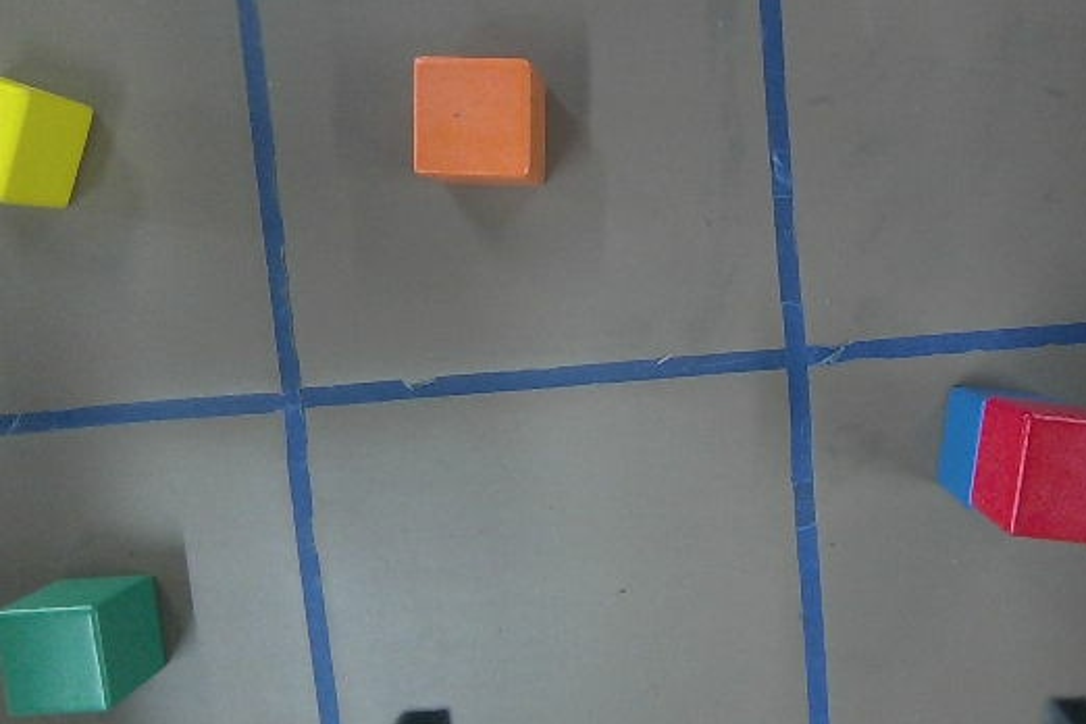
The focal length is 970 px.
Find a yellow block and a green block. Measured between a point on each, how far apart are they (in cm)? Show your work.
Yellow block: pixel (44, 127), depth ≈ 42.5 cm
Green block: pixel (80, 641), depth ≈ 43.1 cm
Difference in the image plane ≈ 22.9 cm
Depth difference = 43.1 - 42.5 = 0.6 cm
Distance = √(difference in the image plane² + depth difference²) = √(22.9² + 0.6²) = 22.9 cm
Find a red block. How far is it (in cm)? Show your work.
Position in the image: (1062, 469)
Opposite edges: (1048, 538), (1069, 409)
Size in the image = √((1069 - 1048)² + (538 - 409)²) = 131 px
Physical size ≈ 5.1 cm
Depth = focal length · physical size / size in the image = 970 · 5.1 / 131 = 37.8 cm
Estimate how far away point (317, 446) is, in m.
0.473
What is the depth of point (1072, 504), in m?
0.374
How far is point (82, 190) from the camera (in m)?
0.459
